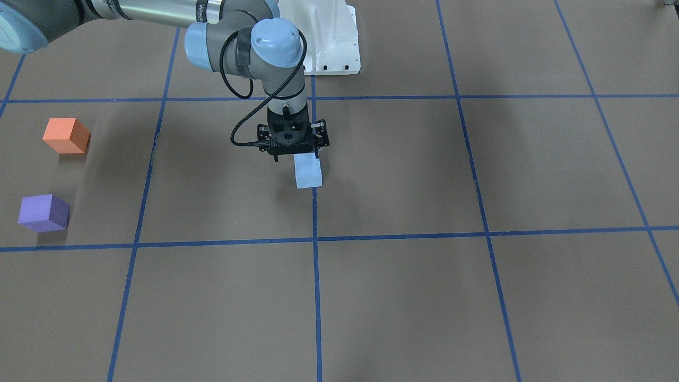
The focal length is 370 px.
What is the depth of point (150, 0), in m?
0.70
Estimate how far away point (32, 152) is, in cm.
88.4
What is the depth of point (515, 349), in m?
0.75
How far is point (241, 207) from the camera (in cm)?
85.4
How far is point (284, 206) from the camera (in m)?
0.86
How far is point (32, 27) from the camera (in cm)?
62.7
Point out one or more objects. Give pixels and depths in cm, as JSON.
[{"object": "purple foam block", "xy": [43, 213], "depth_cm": 76.6}]
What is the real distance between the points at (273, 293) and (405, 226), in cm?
33.2
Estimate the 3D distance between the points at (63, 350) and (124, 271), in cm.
17.7
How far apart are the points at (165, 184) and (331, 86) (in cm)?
49.8
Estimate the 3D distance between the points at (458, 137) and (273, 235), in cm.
54.1
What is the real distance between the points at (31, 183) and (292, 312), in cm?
67.8
